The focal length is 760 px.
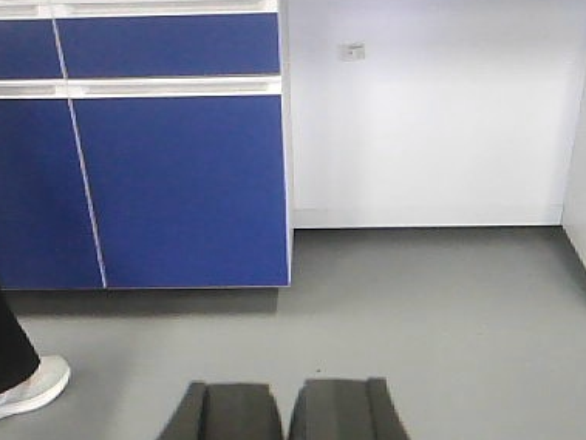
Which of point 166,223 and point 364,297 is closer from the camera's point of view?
point 166,223

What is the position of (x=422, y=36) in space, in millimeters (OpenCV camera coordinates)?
(280, -398, 1672)

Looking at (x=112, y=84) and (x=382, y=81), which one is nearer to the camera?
(x=112, y=84)

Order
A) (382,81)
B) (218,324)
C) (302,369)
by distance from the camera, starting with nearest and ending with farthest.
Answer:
1. (302,369)
2. (218,324)
3. (382,81)

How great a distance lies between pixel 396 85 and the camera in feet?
5.67

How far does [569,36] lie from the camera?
1665 mm

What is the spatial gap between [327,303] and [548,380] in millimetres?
483

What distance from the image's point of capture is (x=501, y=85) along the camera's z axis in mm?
1723

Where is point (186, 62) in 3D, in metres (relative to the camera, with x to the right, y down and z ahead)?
(-0.191, -0.279, 1.357)

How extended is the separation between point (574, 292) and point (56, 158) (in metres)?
1.12

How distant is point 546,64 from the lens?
1.70 meters

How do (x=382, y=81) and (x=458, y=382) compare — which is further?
(x=382, y=81)

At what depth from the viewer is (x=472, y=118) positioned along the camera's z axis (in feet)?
5.78

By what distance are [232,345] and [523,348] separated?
578 mm

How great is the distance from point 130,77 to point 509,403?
89.7 cm

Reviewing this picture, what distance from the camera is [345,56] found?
169.8 cm

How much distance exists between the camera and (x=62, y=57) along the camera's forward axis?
1.36m

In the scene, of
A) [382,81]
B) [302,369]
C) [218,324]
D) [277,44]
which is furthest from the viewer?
[382,81]

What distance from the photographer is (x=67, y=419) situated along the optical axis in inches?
53.48

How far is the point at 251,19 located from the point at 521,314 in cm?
82.7

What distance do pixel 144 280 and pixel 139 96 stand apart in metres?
0.40

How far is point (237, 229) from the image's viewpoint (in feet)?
4.99

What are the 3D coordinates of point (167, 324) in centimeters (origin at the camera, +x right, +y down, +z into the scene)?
(-26.7, 22.4, 160.4)
